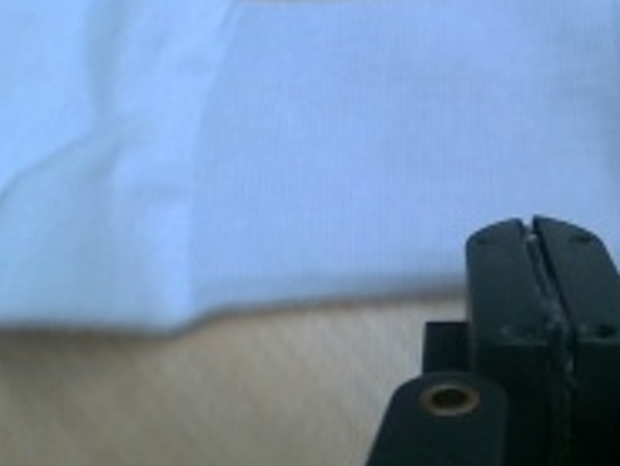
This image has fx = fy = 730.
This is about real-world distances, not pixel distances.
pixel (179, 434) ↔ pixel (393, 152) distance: 6.4 cm
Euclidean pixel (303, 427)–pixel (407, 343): 2.2 cm
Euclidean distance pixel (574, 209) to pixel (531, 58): 3.8 cm
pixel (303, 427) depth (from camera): 12.2 cm
